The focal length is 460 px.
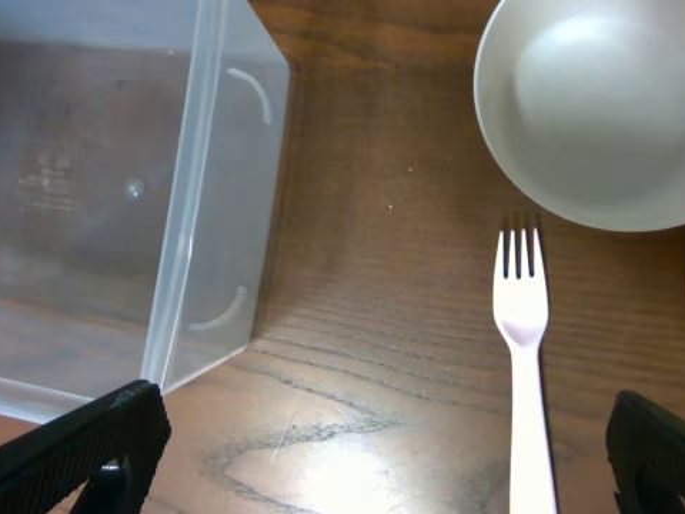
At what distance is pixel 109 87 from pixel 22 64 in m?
0.063

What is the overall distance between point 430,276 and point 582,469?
0.117 m

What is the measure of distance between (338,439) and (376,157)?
0.148 m

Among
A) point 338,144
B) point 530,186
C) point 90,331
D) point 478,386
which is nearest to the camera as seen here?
point 530,186

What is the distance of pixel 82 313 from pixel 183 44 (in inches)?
6.49

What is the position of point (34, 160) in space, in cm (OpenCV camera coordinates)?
(-18.3, -5.8, 29.1)

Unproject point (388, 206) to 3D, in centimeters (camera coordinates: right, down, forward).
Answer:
(2.4, -2.6, 23.8)

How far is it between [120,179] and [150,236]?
1.52 inches

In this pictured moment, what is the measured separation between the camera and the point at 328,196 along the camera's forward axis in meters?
0.246

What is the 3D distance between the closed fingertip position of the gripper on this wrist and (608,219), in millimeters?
142

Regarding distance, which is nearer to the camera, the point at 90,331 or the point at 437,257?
the point at 437,257

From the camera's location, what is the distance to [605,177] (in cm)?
21.1

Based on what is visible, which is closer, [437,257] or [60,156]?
[437,257]

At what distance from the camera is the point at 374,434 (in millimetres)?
237

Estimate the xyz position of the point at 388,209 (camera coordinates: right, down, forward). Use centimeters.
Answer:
(2.4, -2.5, 23.8)

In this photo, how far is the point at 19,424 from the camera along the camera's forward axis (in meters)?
0.292

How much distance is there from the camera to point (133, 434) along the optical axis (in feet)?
0.290

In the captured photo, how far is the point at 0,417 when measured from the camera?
296 mm

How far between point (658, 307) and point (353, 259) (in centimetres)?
14.9

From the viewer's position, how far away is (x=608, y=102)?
0.690ft

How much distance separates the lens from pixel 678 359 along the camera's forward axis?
0.202 m

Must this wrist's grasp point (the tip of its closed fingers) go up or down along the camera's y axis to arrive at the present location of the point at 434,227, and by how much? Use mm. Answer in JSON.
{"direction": "up", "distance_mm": 49}

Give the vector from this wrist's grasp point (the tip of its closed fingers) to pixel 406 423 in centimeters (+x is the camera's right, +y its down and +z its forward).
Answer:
(2.5, 5.0, 13.9)

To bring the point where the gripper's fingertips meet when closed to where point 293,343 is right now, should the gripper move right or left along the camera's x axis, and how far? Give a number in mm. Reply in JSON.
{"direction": "left", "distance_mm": 33}

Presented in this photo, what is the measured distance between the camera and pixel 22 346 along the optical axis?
0.956 ft

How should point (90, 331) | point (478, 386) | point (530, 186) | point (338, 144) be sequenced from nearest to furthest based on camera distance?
point (530, 186)
point (478, 386)
point (338, 144)
point (90, 331)

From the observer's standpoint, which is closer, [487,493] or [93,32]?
[487,493]
